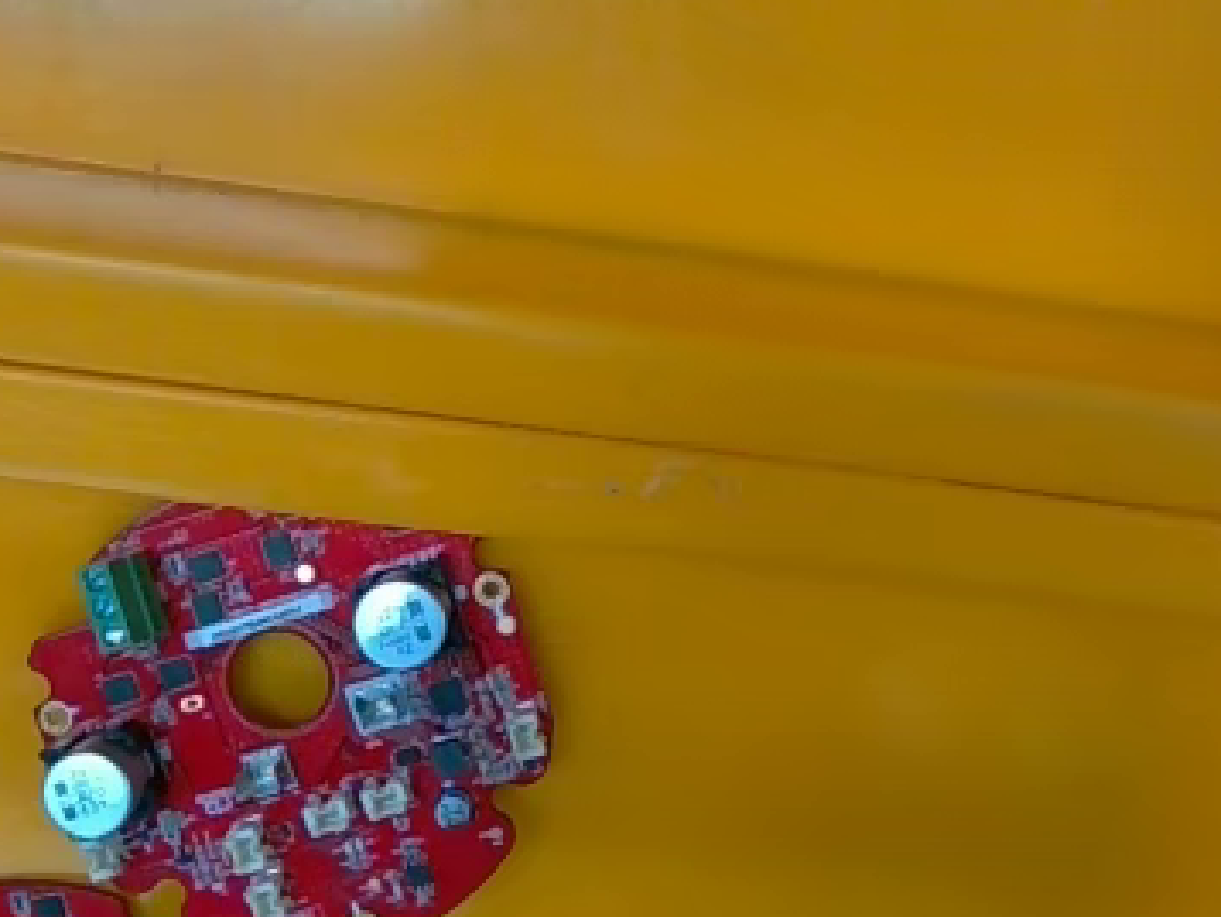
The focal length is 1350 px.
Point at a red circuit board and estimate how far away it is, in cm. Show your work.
Location: (384, 809)
Edge pixels: (40, 709), (547, 762)
Size in pixels = √((547 − 40)² + (762 − 709)²) = 510 px
Actual size ≈ 9.5 cm
Depth = focal length × actual size / size in pixels = 1350 × 9.5 / 510 = 25.1 cm
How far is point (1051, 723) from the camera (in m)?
0.263
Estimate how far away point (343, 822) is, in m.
0.250
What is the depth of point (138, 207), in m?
0.201
